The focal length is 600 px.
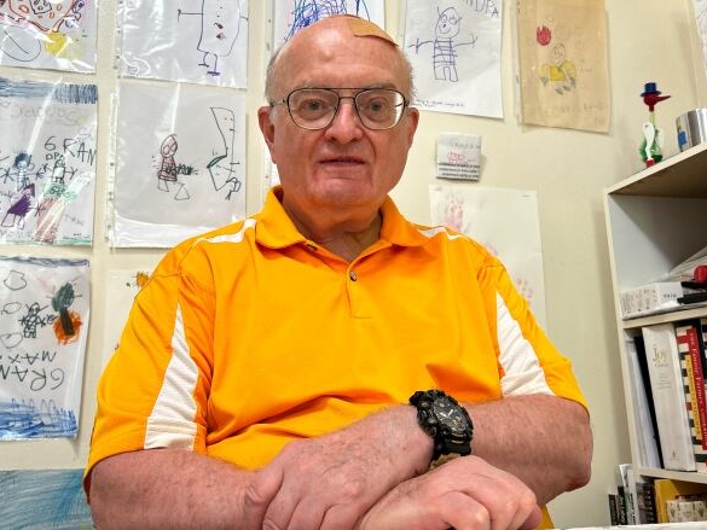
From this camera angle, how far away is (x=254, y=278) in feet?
2.90

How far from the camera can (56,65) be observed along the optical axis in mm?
1219

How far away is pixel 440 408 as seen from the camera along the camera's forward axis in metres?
0.69

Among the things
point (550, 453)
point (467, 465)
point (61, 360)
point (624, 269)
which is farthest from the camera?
point (624, 269)

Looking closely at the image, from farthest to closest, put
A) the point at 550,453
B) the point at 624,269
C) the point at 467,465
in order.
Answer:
the point at 624,269, the point at 550,453, the point at 467,465

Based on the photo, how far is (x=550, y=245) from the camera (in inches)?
57.6

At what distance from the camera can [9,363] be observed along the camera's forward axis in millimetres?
1105

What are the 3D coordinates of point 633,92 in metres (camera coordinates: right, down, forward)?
(0.73, -0.45, 1.59)

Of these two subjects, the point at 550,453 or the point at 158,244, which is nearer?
the point at 550,453

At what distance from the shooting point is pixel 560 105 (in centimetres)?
153

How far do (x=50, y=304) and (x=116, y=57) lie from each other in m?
0.54

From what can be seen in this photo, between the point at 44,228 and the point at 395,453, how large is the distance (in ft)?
2.89

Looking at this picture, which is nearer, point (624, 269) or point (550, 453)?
point (550, 453)

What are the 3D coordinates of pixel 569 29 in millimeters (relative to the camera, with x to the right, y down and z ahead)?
(552, -603, 1557)

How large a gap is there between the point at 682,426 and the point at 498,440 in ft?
2.09

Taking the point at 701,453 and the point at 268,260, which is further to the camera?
the point at 701,453

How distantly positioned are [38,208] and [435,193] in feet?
2.78

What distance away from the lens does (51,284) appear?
1.15 meters

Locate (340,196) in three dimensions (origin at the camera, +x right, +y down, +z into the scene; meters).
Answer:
(-0.02, -0.11, 0.93)

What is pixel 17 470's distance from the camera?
1.08 meters

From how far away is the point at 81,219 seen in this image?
1.18 m

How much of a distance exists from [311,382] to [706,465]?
81 cm

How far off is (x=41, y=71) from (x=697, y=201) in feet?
4.93
